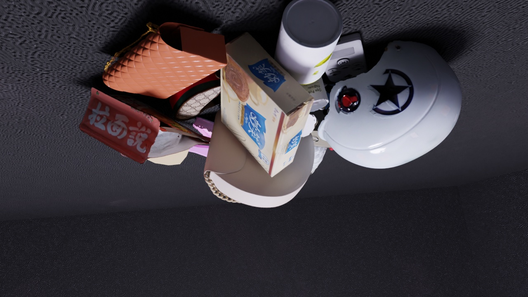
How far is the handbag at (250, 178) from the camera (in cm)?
75.6
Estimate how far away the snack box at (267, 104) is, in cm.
62.5
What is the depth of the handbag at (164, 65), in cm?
56.2
